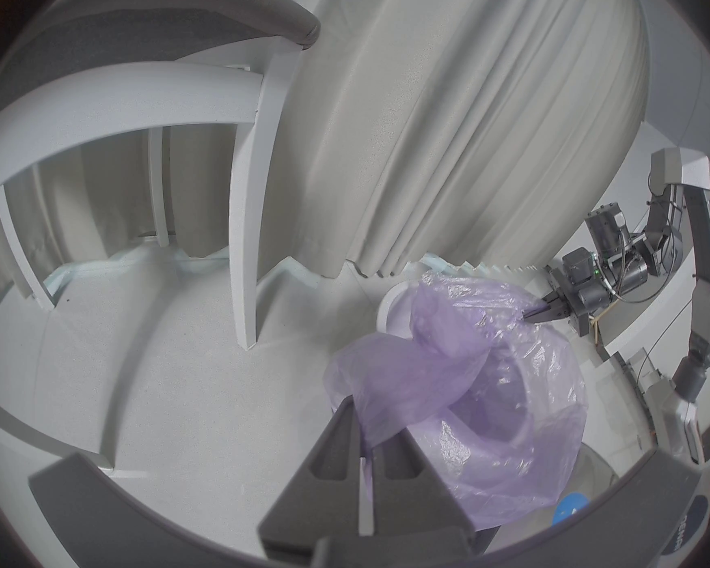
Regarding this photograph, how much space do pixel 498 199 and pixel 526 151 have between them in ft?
0.69

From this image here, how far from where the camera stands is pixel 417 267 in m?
0.82

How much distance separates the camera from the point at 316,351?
0.42 metres

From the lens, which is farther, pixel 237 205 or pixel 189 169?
pixel 189 169

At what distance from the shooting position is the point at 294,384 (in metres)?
0.35

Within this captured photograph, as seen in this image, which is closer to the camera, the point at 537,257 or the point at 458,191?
the point at 458,191

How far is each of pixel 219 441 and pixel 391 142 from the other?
22.17 inches

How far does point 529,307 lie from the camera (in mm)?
219

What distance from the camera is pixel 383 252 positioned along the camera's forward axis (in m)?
0.55

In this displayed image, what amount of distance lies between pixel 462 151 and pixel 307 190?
1.180 ft

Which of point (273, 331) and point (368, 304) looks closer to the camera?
point (273, 331)

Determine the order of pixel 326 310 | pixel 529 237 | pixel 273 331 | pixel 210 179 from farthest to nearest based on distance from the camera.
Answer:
pixel 529 237 > pixel 326 310 > pixel 273 331 > pixel 210 179

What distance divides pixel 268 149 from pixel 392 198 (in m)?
0.35

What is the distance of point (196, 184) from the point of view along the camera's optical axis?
31.3 centimetres

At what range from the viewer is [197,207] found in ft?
1.13

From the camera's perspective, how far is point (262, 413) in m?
0.29

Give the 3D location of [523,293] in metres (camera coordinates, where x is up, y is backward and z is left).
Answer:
(-0.011, -0.221, -0.215)

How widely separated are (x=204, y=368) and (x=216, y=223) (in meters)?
0.29

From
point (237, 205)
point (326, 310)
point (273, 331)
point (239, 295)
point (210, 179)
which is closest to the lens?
point (237, 205)

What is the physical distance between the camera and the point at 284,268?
54.8cm

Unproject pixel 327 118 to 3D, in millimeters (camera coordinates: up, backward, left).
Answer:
(306, -326, 52)

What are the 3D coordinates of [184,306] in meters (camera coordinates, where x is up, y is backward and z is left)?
(-0.045, -0.361, 0.354)

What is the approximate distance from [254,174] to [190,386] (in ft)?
1.12
